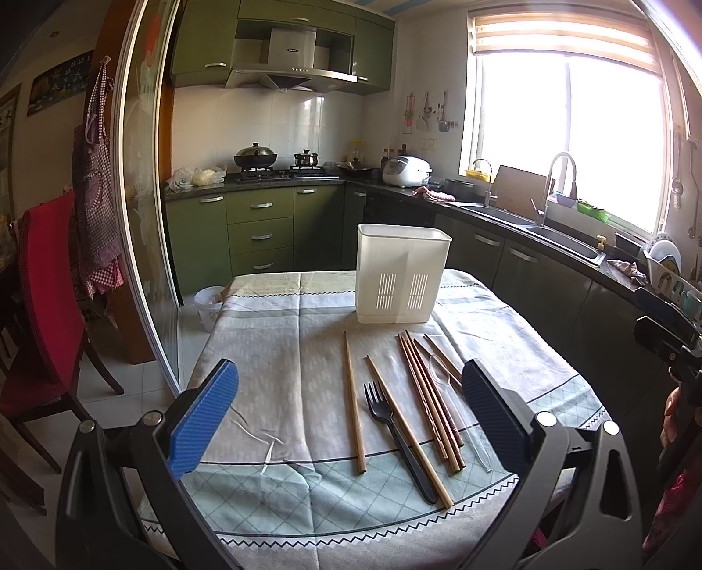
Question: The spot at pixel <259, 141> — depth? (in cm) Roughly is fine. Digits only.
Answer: 189

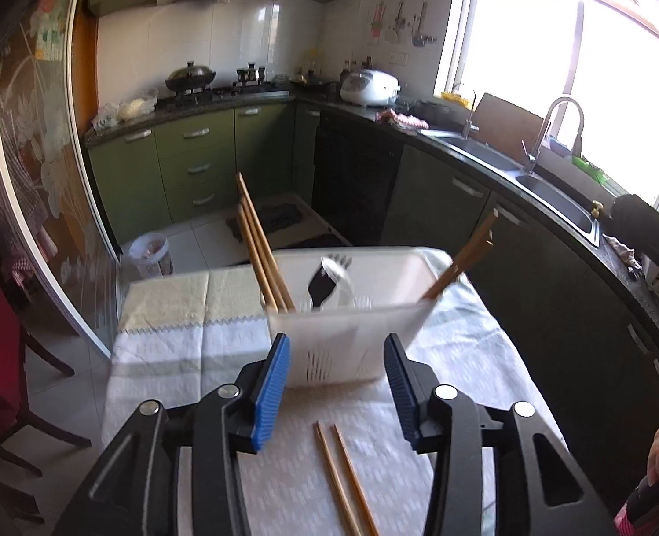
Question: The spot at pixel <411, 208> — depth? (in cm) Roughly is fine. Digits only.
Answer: 105

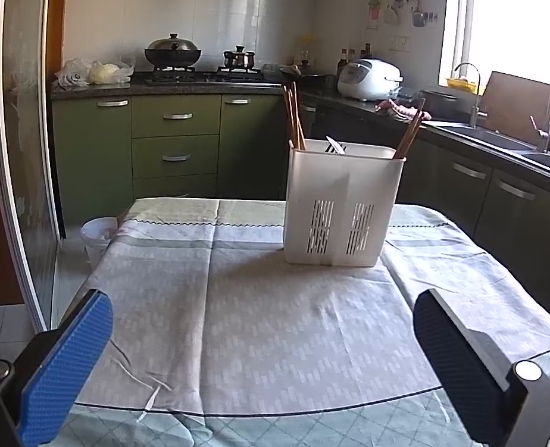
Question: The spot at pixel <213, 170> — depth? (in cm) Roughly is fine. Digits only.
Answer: 197

